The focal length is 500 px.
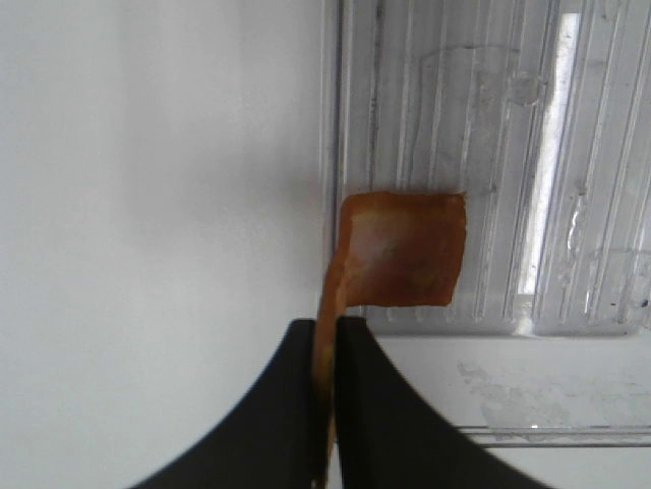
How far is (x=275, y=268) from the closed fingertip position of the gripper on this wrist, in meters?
0.068

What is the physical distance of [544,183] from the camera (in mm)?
178

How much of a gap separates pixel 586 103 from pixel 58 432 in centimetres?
23.2

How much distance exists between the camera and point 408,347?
196mm

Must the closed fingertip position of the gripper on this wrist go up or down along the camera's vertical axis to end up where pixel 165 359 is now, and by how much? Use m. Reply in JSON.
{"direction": "down", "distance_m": 0.021}

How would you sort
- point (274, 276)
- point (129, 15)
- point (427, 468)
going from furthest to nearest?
1. point (274, 276)
2. point (129, 15)
3. point (427, 468)

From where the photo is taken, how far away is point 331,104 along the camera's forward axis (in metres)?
0.167

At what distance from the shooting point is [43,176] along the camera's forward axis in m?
0.171

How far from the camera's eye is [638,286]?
192 mm

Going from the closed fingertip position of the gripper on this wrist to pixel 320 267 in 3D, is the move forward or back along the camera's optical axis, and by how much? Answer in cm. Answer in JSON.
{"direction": "forward", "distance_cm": 6.4}

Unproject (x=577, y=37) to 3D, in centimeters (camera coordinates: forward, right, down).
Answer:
(16.3, 8.2, -6.0)

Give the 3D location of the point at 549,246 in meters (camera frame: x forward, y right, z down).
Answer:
(0.185, 0.083, 0.009)

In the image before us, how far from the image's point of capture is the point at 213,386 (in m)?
0.198

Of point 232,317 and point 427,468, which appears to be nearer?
point 427,468

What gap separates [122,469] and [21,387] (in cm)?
5.2

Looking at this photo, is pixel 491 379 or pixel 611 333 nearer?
pixel 491 379

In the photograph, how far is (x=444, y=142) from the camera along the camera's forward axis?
17.2cm

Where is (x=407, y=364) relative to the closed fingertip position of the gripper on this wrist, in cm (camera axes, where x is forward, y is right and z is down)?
(7.8, 3.3, 2.4)

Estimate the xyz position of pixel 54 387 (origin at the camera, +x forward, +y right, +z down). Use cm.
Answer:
(19.5, -10.4, 6.4)

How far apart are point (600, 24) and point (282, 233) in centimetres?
12.5

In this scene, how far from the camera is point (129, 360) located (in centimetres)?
19.3

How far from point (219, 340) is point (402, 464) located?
139 millimetres

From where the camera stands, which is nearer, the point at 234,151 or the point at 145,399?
the point at 234,151

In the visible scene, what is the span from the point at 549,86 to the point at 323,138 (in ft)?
0.252

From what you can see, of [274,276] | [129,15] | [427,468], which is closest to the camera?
[427,468]

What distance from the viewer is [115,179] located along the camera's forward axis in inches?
6.78

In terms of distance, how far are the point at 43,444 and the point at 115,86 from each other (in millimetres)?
146
